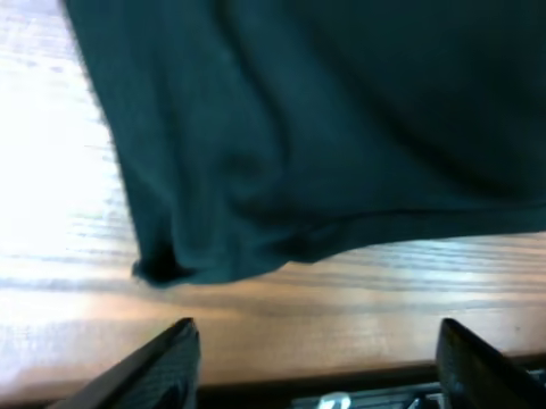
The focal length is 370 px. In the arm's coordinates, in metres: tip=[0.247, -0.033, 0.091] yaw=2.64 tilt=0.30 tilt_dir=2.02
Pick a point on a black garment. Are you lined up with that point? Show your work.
Black garment: pixel (334, 125)
Going straight down, the gripper lands at: (266, 148)
Gap right in the image ≈ 0.034 m
Gap up in the image ≈ 0.009 m
Image right, in the arm's axes = (cos(yaw), sin(yaw)) = (cos(2.64), sin(2.64)) = (-0.877, 0.481)
Image up, in the arm's axes = (-sin(yaw), cos(yaw)) = (-0.481, -0.877)
Move = gap right × image right + gap up × image up = 0.034 × (-0.877, 0.481) + 0.009 × (-0.481, -0.877) = (-0.034, 0.008) m
New position = tip + move = (0.247, -0.033) + (-0.034, 0.008) = (0.213, -0.025) m
Distance to move = √((-0.034)² + 0.008²) = 0.035 m
Lined up (within 0.02 m)? 0.035 ≥ 0.02, so no
